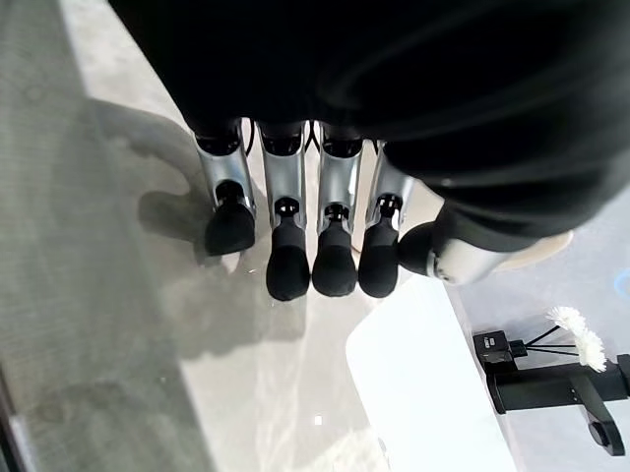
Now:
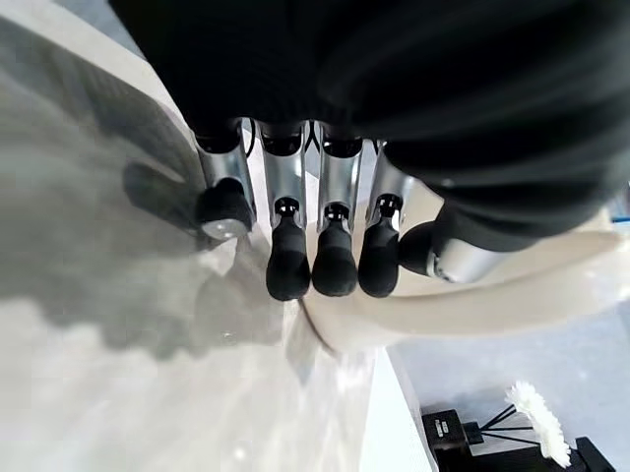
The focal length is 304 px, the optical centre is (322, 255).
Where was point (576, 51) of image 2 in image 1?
on the gripper
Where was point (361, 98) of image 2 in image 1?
on the gripper
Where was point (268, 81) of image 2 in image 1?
on the gripper
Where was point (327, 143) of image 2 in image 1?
on the gripper
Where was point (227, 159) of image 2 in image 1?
on the gripper
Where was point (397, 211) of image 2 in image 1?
on the gripper
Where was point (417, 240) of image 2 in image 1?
on the gripper
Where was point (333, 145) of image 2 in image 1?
on the gripper
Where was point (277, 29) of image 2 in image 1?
on the gripper
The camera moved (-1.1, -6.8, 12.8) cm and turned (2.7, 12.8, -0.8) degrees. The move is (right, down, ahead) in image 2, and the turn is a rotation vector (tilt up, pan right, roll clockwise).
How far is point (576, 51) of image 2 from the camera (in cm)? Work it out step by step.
Match in image 1: it moves with the camera, so can't triangulate
Depth by eye ≈ 4.0 cm
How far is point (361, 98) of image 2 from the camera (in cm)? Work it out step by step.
Match in image 1: it moves with the camera, so can't triangulate
Depth by eye ≈ 5.9 cm
